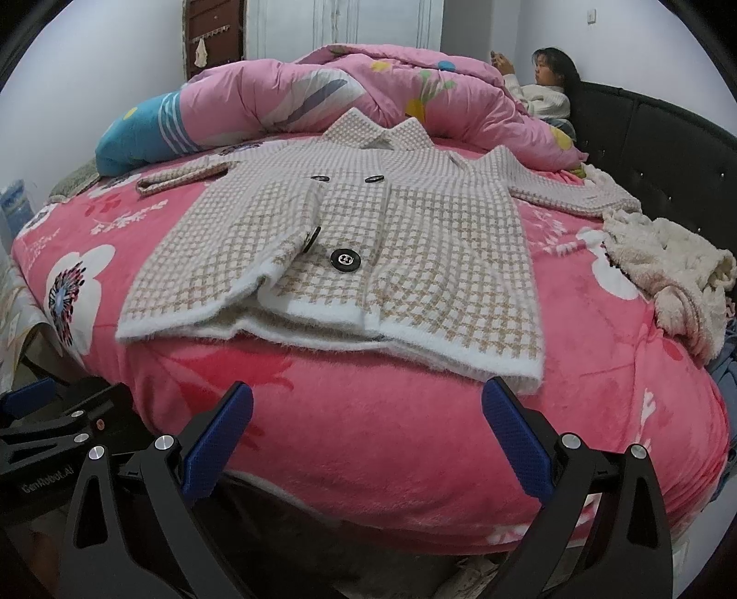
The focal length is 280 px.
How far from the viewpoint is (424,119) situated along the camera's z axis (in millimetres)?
658

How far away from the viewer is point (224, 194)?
1.212 ft

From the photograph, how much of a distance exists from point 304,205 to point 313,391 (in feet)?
0.64

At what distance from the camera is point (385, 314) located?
0.724 feet

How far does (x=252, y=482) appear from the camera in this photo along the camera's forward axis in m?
0.18

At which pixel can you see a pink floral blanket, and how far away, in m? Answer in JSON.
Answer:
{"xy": [392, 438], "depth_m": 0.172}

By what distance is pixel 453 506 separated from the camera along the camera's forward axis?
0.15m

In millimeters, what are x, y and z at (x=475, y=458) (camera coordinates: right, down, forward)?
(73, 103, 160)

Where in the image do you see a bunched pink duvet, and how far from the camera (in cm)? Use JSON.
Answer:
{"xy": [346, 102], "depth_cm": 62.5}

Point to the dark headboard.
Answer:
[645,143]

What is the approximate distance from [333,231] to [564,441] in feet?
0.87

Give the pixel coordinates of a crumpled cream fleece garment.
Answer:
(668, 272)

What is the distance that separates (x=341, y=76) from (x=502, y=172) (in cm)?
52.4

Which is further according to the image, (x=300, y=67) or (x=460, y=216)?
(x=300, y=67)

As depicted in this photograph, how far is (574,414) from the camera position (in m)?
0.17

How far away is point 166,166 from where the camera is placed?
60.0 cm

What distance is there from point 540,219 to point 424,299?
12.35 inches

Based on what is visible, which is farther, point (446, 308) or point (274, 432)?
point (446, 308)

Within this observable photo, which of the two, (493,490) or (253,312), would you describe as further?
(253,312)

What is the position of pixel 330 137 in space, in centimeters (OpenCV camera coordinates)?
(-8.7, -39.9, 59.1)

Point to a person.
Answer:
[548, 88]

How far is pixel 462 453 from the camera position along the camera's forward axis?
6.43 inches
